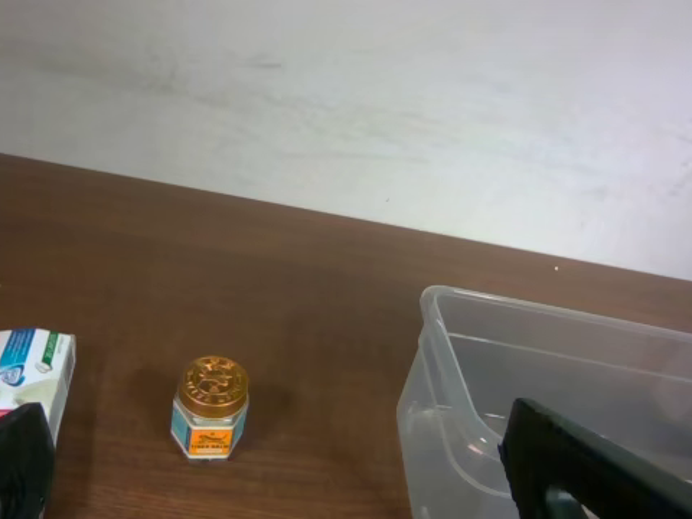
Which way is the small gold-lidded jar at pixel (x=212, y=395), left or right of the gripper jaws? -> left
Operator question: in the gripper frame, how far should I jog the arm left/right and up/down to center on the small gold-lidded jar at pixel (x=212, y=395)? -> left: 3.8 cm / down: 10.6 cm
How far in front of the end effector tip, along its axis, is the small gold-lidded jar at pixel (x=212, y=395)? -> 12.6 cm
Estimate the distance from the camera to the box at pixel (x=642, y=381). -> 31.6 cm
